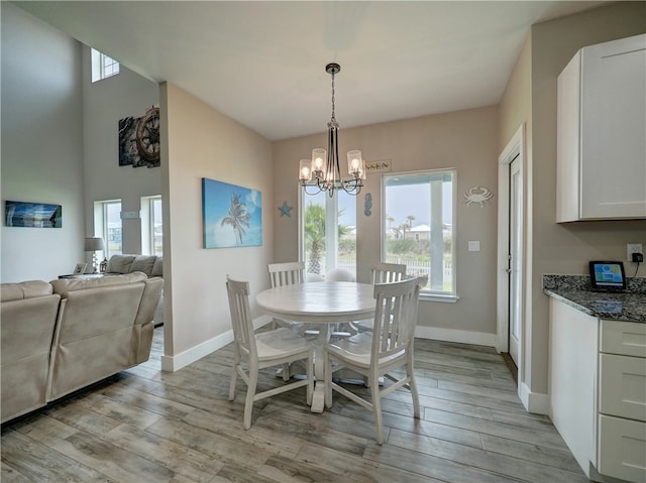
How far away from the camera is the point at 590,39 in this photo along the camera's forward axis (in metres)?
1.82

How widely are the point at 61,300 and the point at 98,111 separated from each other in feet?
19.7

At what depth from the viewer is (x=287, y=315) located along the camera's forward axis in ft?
6.25

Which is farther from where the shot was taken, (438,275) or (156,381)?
(438,275)

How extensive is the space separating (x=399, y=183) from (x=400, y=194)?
15cm

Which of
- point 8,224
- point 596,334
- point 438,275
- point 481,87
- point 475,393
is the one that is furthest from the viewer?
point 8,224

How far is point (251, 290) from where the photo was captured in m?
3.88

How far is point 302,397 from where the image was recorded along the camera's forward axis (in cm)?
217

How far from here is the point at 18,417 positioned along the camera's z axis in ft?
6.25

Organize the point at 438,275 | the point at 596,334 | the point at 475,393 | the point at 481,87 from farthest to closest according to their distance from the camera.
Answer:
the point at 438,275 > the point at 481,87 > the point at 475,393 > the point at 596,334

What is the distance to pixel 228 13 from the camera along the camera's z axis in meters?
1.79

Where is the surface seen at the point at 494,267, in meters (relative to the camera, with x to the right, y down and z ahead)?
(1.94, 0.30, 3.10)

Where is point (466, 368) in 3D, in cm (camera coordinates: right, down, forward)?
(137, 121, 261)

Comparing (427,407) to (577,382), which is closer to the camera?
(577,382)

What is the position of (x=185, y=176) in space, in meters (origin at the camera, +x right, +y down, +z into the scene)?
(-1.39, -0.65, 2.77)

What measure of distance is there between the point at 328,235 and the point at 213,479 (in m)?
2.92

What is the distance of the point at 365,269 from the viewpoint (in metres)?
3.69

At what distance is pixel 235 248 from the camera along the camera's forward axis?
11.5 feet

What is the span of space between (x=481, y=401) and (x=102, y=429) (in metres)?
2.69

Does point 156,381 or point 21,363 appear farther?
point 156,381

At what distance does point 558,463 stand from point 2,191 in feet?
26.7

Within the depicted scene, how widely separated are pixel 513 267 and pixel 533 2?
2.17m

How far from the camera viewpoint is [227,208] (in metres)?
3.30
